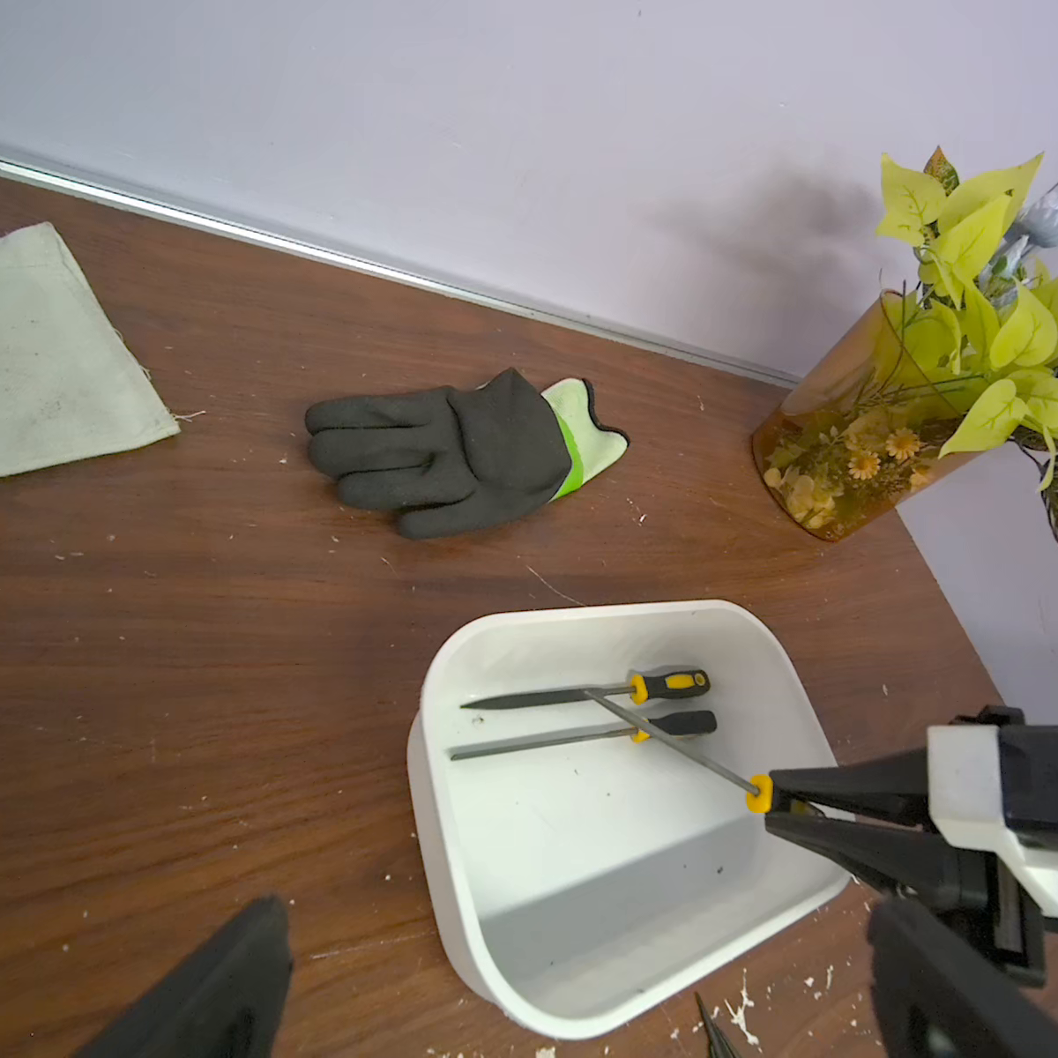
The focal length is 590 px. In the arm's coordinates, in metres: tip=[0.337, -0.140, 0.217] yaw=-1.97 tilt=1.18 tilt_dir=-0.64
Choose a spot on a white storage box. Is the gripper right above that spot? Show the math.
White storage box: at (608, 875)
Going straight down, the gripper lands at: (318, 994)
Error right in the image ~ 0.136 m
Error up in the image ~ 0.053 m
Image right, in the arm's axes = (cos(yaw), sin(yaw)) = (cos(-1.97), sin(-1.97)) = (-0.389, -0.921)
Image up, in the arm's axes = (-sin(yaw), cos(yaw)) = (0.921, -0.389)
Move = error right * image right + error up * image up = 0.136 * (-0.389, -0.921) + 0.053 * (0.921, -0.389) = (-0.004, -0.146) m
Target = tip + move = (0.337, -0.140) + (-0.004, -0.146) = (0.333, -0.286) m
Length of the move = sqrt((-0.004)**2 + (-0.146)**2) = 0.146 m
Lined up (within 0.02 m)? 0.146 >= 0.02, so no
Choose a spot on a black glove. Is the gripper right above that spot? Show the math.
Black glove: at (450, 457)
Going straight down, the gripper lands at: (318, 994)
Error right in the image ~ 0.010 m
Error up in the image ~ 0.262 m
Image right, in the arm's axes = (cos(yaw), sin(yaw)) = (cos(-1.97), sin(-1.97)) = (-0.389, -0.921)
Image up, in the arm's axes = (-sin(yaw), cos(yaw)) = (0.921, -0.389)
Move = error right * image right + error up * image up = 0.010 * (-0.389, -0.921) + 0.262 * (0.921, -0.389) = (0.237, -0.111) m
Target = tip + move = (0.337, -0.140) + (0.237, -0.111) = (0.574, -0.251) m
Length of the move = sqrt(0.237**2 + (-0.111)**2) = 0.262 m
Lined up (within 0.02 m)? 0.262 >= 0.02, so no
